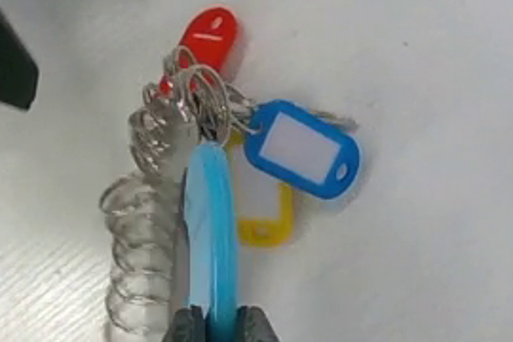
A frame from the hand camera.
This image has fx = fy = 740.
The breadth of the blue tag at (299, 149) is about 2.3 cm.
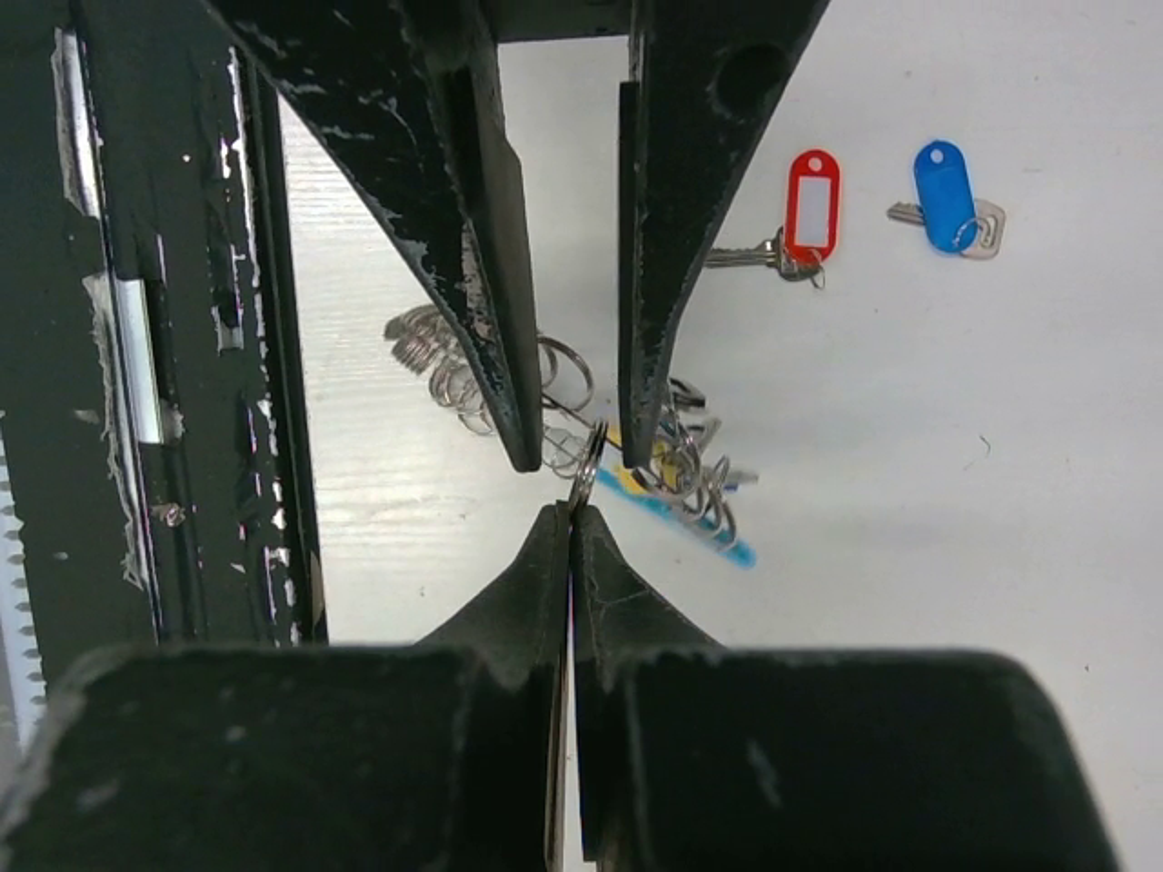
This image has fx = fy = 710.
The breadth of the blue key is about 2.2 cm.
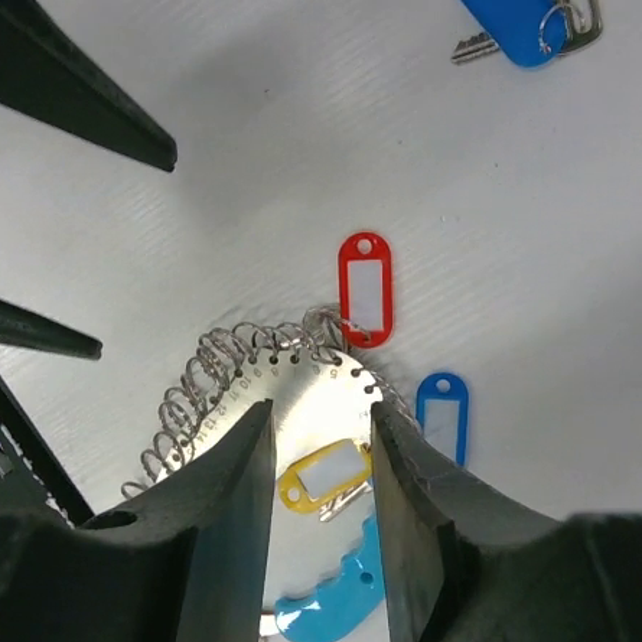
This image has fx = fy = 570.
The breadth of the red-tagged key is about 2.2 cm.
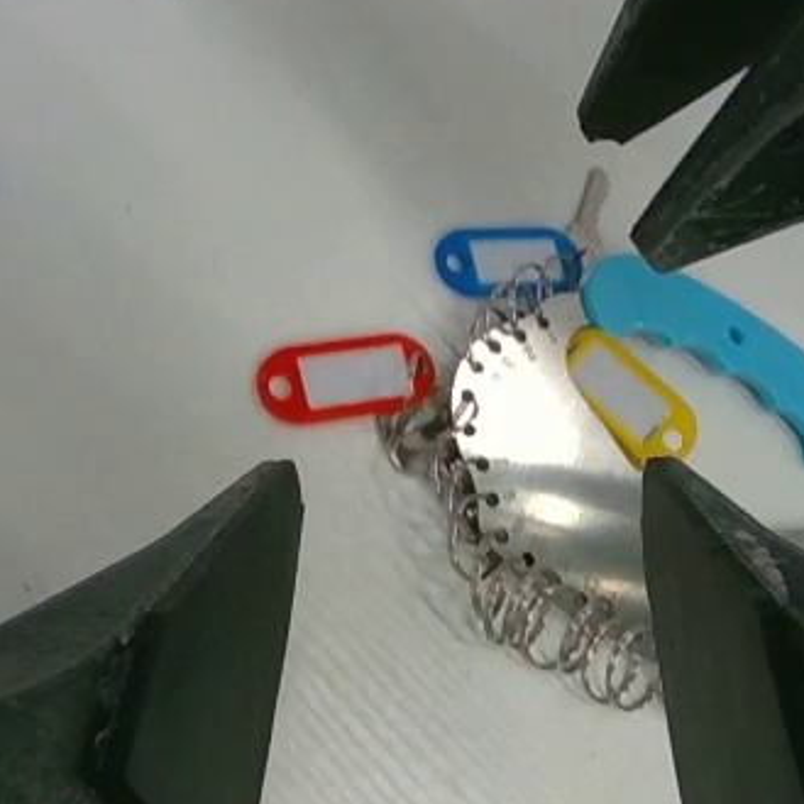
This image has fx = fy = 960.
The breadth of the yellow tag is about 2.2 cm.
